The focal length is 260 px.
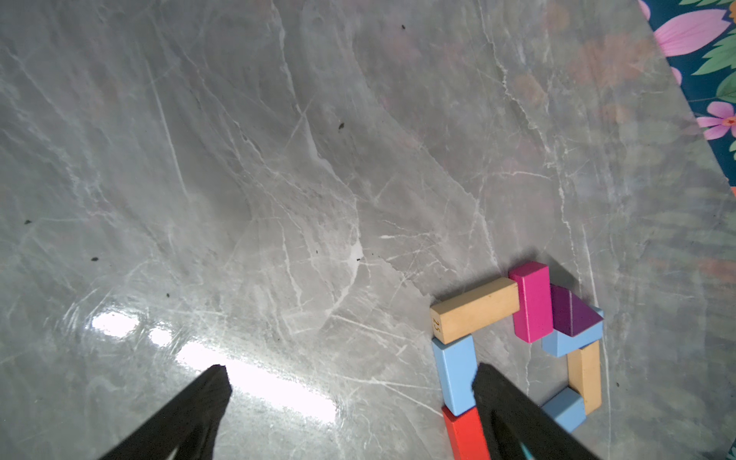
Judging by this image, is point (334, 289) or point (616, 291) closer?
point (334, 289)

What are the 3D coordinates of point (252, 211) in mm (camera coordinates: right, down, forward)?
(-64, -11, 157)

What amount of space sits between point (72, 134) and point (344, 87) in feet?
0.470

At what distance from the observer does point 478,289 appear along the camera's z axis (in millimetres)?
213

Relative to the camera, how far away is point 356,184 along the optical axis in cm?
17.4

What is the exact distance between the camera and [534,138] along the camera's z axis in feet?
0.711

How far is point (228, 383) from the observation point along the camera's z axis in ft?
0.311

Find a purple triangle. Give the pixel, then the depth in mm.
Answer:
(573, 314), 217 mm

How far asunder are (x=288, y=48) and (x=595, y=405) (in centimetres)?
41.0

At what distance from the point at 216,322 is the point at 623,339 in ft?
1.370

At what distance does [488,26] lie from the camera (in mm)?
190

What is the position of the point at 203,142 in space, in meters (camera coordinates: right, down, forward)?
(-0.087, -0.047, 0.144)

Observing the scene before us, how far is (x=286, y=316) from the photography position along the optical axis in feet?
0.560

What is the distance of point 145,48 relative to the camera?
0.132 metres

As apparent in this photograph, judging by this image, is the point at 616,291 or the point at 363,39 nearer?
the point at 363,39

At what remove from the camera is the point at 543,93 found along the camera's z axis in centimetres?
21.3

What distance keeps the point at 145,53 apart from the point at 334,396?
0.744 ft
